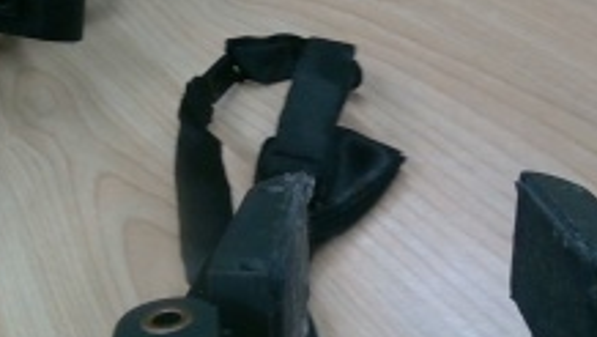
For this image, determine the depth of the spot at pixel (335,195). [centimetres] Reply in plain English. The estimated depth of the spot at pixel (335,195) from the camera is 16.9 centimetres.
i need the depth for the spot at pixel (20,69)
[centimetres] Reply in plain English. The camera is separated from the spot at pixel (20,69) by 28.7 centimetres.
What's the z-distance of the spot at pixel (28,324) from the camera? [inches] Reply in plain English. Along the camera's viewing axis, the spot at pixel (28,324) is 7.3 inches out.
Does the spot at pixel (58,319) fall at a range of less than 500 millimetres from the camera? yep
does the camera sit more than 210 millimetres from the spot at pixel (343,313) nope
